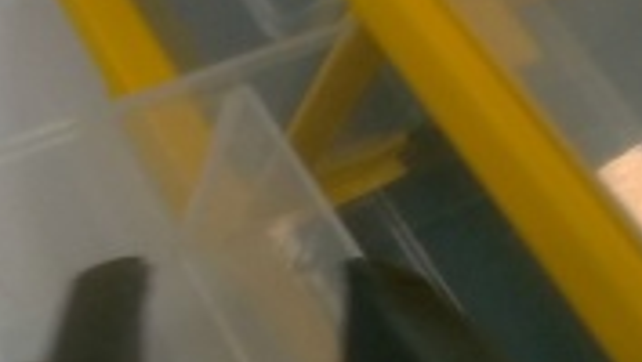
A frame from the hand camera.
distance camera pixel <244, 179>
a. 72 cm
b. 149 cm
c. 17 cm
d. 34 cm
c
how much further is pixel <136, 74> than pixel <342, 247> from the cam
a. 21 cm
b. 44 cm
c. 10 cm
c
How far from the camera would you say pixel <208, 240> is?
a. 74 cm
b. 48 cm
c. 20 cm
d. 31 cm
c
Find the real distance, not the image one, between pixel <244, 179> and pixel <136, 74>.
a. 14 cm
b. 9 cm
b
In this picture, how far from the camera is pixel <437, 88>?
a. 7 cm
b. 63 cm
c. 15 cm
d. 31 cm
c
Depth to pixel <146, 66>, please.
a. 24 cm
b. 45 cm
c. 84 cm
a
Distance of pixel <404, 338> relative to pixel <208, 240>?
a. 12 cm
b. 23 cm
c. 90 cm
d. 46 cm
a
